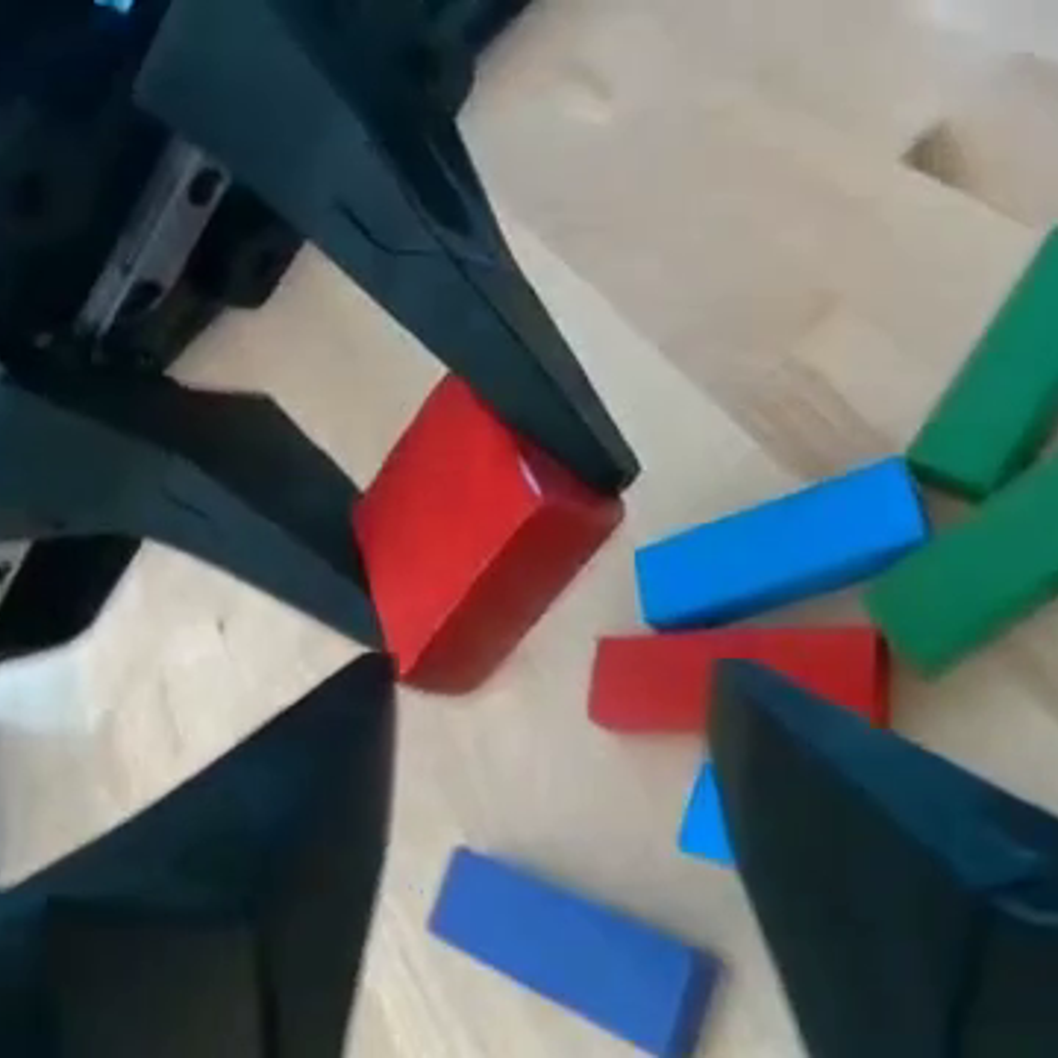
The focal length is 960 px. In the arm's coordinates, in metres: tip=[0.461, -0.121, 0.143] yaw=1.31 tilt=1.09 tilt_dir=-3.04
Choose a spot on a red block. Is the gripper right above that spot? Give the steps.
Red block: pixel (477, 536)
Where the gripper would land: (903, 949)
Gap right in the image: about -0.004 m
Gap up in the image: about 0.019 m
Image right, in the arm's axes = (cos(yaw), sin(yaw)) = (cos(1.31), sin(1.31)) = (0.258, 0.966)
Image up, in the arm's axes = (-sin(yaw), cos(yaw)) = (-0.966, 0.258)
Move = gap right * image right + gap up * image up = -0.004 * (0.258, 0.966) + 0.019 * (-0.966, 0.258) = (-0.019, 0.001) m
Target = tip + move = (0.461, -0.121) + (-0.019, 0.001) = (0.442, -0.120) m
Length of the move = sqrt((-0.019)^2 + 0.001^2) = 0.019 m
Lined up (within 0.02 m)? 0.019 < 0.02, so yes
